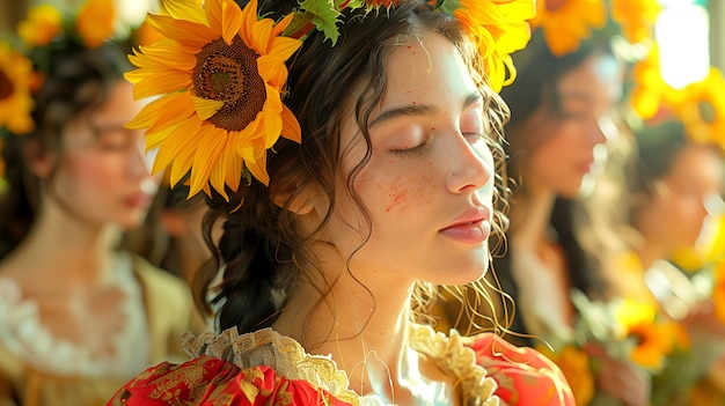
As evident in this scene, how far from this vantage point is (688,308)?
2.45 metres

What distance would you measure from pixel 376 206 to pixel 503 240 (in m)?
0.25

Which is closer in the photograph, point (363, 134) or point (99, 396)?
point (363, 134)

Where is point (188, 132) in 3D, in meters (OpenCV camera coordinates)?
(-0.18, -0.07, 1.04)

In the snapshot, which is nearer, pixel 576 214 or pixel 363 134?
pixel 363 134

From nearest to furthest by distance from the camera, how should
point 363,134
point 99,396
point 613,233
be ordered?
point 363,134, point 99,396, point 613,233

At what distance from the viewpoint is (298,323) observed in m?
1.10

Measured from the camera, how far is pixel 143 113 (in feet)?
3.43

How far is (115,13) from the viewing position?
233 cm

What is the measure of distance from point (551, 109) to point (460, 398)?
115 cm

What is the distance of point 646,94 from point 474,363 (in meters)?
1.36

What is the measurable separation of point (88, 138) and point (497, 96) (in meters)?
1.24

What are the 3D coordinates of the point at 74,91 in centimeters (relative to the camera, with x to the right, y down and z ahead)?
(-62, -24, 220)

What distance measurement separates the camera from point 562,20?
2.18 metres

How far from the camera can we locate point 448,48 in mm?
1071

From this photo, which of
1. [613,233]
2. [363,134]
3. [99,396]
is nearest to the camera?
[363,134]

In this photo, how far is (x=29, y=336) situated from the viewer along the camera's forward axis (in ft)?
6.91

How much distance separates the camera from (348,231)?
106 centimetres

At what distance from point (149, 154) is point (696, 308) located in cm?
129

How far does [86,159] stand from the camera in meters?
2.16

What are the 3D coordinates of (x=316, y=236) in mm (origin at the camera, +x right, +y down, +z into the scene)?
(-48, 36, 1090)

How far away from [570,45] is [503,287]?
54 centimetres

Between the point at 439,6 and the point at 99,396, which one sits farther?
the point at 99,396
